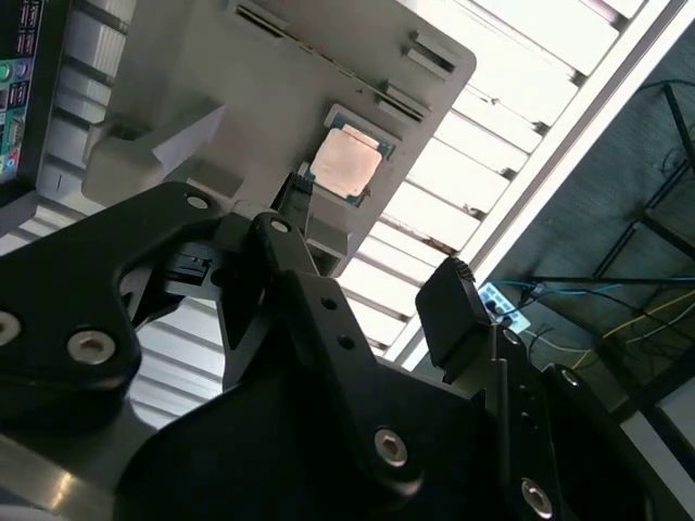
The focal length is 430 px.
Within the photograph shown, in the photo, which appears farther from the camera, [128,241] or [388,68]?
[388,68]

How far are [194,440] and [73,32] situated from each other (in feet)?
1.107

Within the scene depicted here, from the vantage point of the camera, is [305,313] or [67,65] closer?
[305,313]

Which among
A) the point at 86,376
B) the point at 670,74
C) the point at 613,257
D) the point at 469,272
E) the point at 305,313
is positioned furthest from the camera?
the point at 613,257

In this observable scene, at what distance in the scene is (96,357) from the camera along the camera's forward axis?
6.0cm

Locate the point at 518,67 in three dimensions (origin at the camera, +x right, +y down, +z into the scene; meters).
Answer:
(0.122, -0.134, 0.300)

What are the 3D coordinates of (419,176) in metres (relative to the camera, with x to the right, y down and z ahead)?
(0.058, -0.064, 0.338)

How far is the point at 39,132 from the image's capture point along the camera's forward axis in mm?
307

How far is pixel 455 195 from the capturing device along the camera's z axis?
347 millimetres

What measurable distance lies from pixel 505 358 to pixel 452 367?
24 millimetres

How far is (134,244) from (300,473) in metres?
0.053

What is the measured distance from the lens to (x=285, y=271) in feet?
0.312

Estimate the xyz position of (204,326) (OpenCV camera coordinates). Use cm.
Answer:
(-13.6, 6.6, 41.4)

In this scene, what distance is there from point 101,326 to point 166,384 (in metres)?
0.435

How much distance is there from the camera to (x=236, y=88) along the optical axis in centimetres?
30.3

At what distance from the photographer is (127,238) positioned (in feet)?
0.278

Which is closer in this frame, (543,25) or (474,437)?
(474,437)

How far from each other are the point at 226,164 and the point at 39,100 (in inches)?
5.20

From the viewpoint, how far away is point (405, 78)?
0.298 meters

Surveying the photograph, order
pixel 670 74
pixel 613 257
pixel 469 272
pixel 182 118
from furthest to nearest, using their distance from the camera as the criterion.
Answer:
pixel 613 257 > pixel 670 74 > pixel 182 118 > pixel 469 272

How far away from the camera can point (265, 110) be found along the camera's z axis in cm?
31.0

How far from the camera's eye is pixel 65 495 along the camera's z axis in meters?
0.053

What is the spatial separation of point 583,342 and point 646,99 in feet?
2.491
